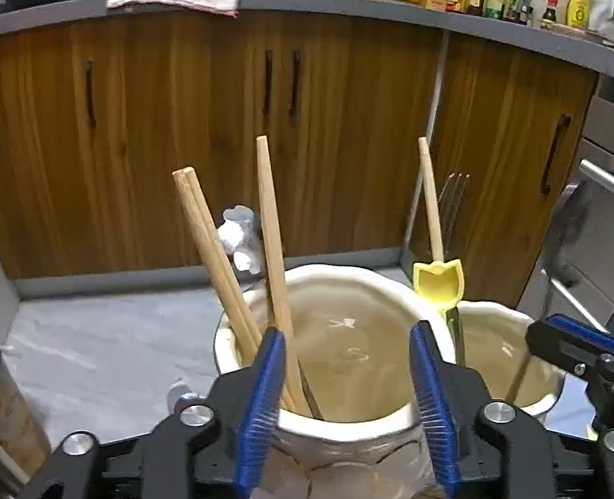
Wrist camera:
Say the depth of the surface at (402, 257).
1269 millimetres
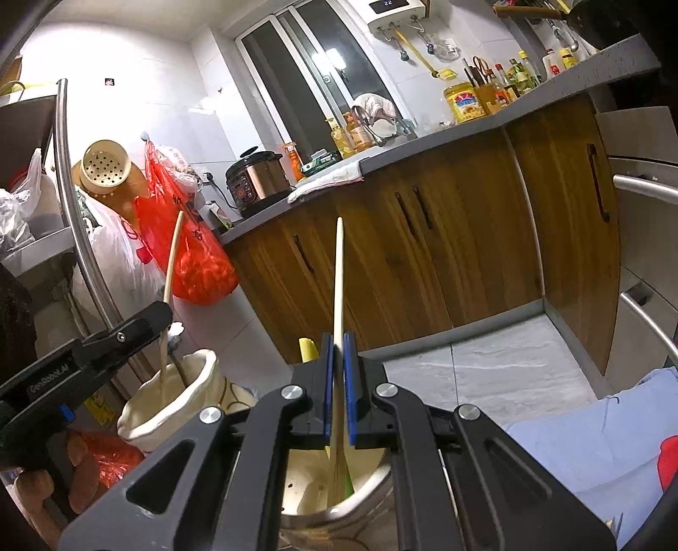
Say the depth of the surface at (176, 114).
958 millimetres
